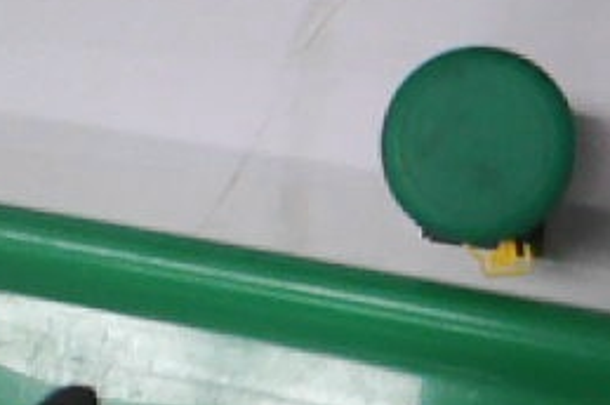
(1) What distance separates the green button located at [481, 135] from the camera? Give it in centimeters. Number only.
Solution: 22.4
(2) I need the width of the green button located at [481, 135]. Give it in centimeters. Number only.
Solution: 3.7
